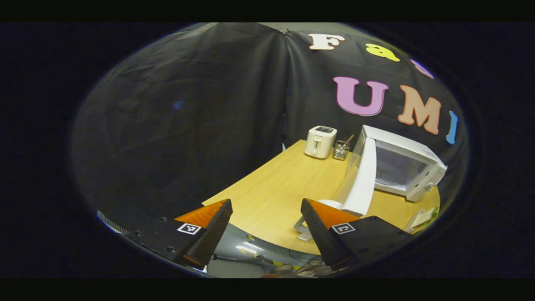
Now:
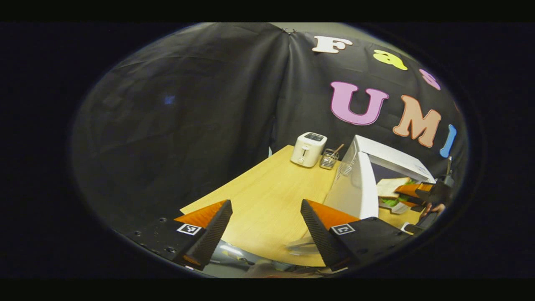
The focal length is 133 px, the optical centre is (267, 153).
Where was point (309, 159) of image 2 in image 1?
[322, 150]
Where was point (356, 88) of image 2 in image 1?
[357, 81]
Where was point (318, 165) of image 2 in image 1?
[331, 156]
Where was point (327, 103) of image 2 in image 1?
[333, 97]
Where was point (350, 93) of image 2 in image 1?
[352, 87]
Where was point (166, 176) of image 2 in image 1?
[185, 173]
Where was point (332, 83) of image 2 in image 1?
[334, 78]
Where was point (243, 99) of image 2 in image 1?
[253, 98]
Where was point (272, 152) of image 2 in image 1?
[286, 147]
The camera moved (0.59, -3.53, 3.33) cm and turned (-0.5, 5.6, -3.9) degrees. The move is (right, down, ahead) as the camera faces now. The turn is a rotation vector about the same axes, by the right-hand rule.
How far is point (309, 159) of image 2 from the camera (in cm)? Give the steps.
In image 1: (322, 150)
Lens distortion: small
With the camera's turn undone = (322, 150) rotated by (0.5, -5.6, 3.9) degrees = (307, 152)
Parallax in y = 152 − 159 = -7 px, too small to triangulate
Estimated depth ≈ 59.3 cm
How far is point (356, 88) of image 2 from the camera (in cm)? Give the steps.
In image 1: (357, 81)
Lens distortion: too large to triangulate
Estimated depth ≈ 51.1 cm
